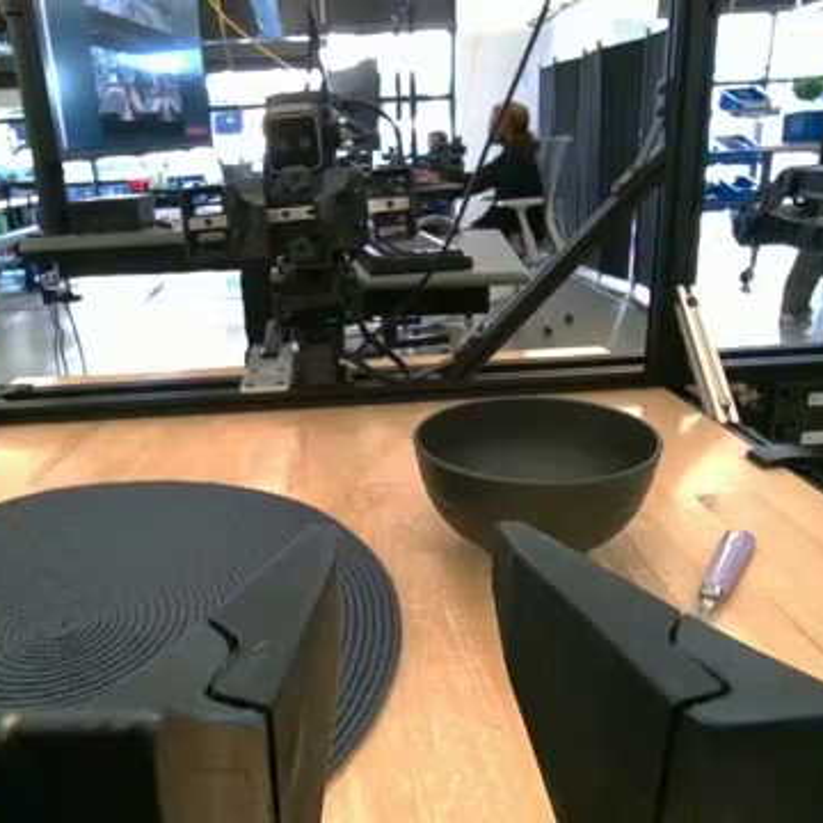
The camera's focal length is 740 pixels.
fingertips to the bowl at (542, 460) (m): 0.42
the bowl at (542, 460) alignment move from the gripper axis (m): right by 0.13, then down by 0.14
